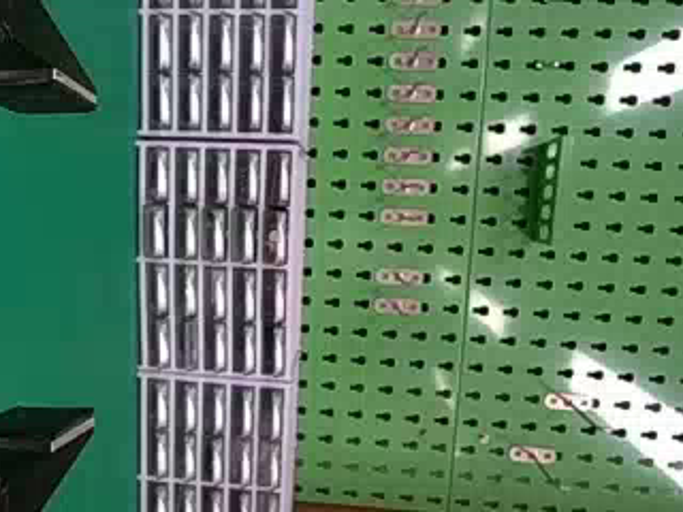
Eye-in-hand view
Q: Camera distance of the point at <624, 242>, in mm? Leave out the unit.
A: 772
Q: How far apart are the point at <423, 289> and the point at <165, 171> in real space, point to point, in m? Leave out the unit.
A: 0.448
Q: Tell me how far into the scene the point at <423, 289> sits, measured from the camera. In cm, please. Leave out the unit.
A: 78.5
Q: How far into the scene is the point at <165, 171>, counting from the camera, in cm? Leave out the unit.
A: 61.6
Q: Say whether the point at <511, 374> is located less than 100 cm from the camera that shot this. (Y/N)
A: Y
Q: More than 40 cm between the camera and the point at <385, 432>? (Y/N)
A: Y
